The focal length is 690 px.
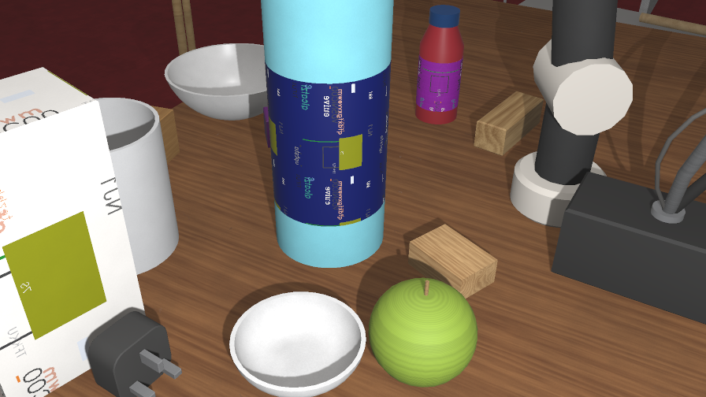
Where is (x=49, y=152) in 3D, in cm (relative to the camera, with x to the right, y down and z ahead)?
(-16.0, -2.4, 36.3)

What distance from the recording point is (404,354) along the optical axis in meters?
0.403

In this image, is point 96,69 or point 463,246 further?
point 96,69

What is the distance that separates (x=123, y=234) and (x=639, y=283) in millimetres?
356

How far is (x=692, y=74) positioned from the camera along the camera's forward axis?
2.752 ft

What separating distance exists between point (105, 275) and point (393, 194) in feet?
0.901

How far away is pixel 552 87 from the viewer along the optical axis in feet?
1.700

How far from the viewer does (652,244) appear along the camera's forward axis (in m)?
0.473

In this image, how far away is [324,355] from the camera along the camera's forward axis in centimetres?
45.2

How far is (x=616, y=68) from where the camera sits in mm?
499

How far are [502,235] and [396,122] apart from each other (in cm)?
21.1

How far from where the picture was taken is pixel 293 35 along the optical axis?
43.1cm

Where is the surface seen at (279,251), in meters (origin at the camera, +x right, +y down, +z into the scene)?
(-0.059, 0.042, 0.547)

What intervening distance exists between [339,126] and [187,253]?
0.174 metres

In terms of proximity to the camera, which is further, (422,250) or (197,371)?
(422,250)

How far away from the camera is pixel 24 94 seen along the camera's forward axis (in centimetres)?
37.6

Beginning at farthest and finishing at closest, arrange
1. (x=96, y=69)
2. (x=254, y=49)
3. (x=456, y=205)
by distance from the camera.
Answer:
1. (x=96, y=69)
2. (x=254, y=49)
3. (x=456, y=205)
